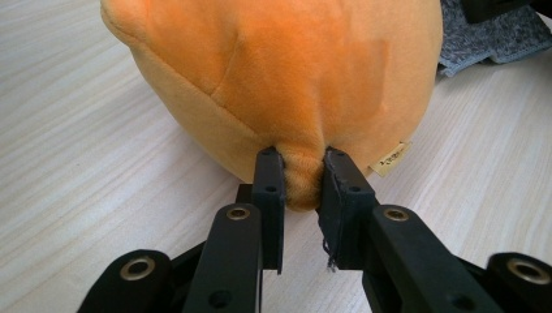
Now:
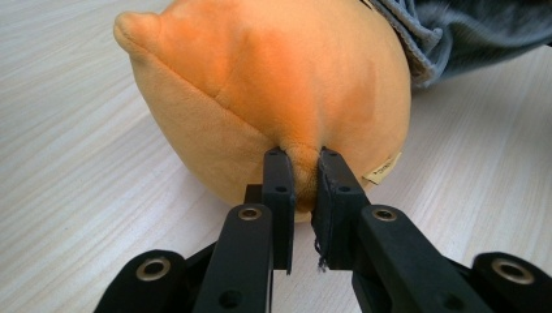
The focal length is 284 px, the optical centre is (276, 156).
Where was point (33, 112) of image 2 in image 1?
[37, 48]
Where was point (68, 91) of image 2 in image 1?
[74, 30]
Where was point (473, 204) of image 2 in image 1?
[487, 168]
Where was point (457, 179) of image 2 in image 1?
[472, 144]
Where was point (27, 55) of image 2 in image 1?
out of view
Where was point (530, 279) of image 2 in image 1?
on the gripper
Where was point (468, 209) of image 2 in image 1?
[482, 172]
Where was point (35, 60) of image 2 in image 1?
out of view
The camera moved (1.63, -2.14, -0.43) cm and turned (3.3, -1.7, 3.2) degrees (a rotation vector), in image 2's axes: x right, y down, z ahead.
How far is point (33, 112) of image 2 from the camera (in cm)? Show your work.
Same point in image 1: (37, 48)
Lens distortion: small
Corrected for the turn = (37, 48) rotated by (-3.3, 1.7, -3.2) degrees = (50, 81)
Disparity in y = 81 - 112 = -31 px
Pixels from centre = 81 - 156 = -75 px
Depth = (focal length × move down - pixels from centre × move ahead) / disparity = (284 × (-2.14) - (-75) × (-0.43)) / (-31) = (-607.76 - 32.25) / (-31) = -640.01 / (-31) = 20.6 cm
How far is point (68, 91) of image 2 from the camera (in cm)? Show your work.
Same point in image 1: (74, 30)
Lens distortion: small
Corrected for the turn = (74, 30) rotated by (-3.3, 1.7, -3.2) degrees = (85, 62)
Disparity in y = 62 - 91 = -29 px
Pixels from centre = 62 - 156 = -94 px
Depth = (focal length × move down - pixels from centre × move ahead) / disparity = (284 × (-2.14) - (-94) × (-0.43)) / (-29) = (-607.76 - 40.42) / (-29) = -648.18 / (-29) = 22.4 cm
